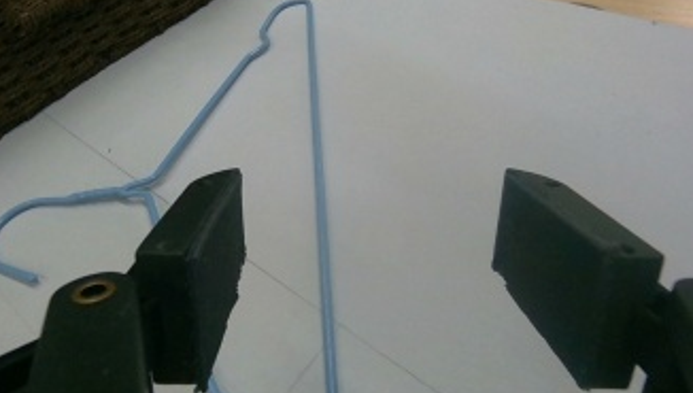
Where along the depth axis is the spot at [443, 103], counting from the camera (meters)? 0.293
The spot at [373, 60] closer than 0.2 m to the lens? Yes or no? no
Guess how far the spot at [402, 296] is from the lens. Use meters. 0.215
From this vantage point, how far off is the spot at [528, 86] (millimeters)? 295
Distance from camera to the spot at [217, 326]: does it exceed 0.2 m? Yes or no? no
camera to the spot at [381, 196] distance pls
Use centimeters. 25.2
